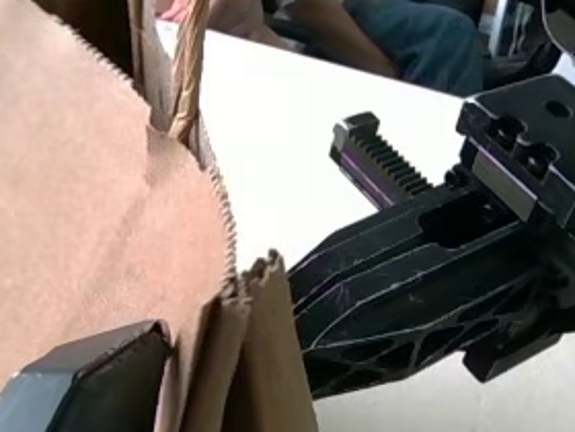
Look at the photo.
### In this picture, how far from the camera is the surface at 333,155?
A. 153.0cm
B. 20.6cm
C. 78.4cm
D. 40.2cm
B

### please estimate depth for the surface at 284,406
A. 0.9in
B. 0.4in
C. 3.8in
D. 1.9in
C

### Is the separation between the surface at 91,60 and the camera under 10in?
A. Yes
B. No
A

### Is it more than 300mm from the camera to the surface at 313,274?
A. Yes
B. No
B

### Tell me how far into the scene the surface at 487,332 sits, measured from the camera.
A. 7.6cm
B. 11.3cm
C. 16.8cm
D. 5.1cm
C

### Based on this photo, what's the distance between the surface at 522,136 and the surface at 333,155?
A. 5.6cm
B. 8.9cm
A

